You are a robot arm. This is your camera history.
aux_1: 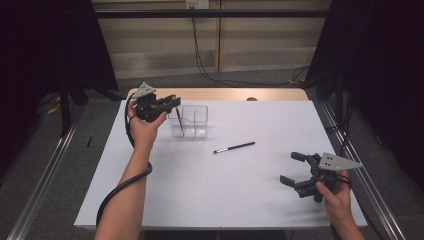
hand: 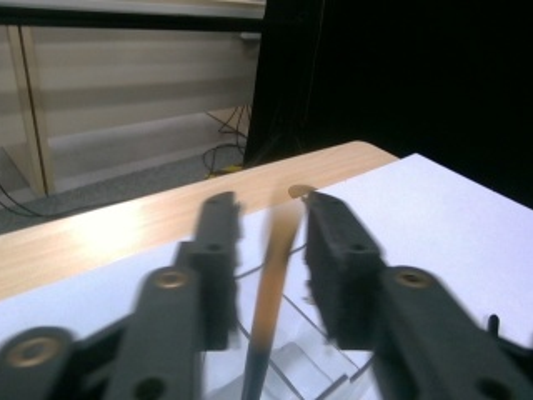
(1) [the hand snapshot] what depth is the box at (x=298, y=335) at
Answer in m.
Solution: 0.270 m
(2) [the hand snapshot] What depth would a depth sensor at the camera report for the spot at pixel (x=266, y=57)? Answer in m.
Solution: 1.288 m
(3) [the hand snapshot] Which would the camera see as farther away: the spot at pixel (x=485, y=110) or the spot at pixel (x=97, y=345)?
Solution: the spot at pixel (x=485, y=110)
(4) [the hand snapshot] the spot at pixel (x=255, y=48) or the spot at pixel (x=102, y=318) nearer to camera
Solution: the spot at pixel (x=102, y=318)
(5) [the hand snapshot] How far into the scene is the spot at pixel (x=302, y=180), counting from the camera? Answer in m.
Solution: 0.515 m
